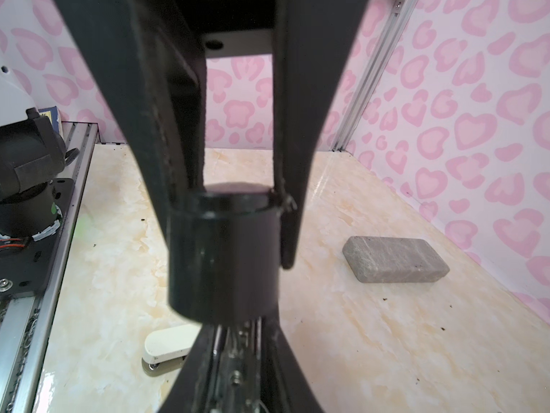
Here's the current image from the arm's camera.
**Question:** To put the grey speckled block @ (382, 258) where the black mounting plate @ (22, 266) is, should it go right or left in the photo?
**Answer:** left

**Question:** Does the grey speckled block @ (382, 258) span less than 10 centimetres in width?
**Answer:** yes

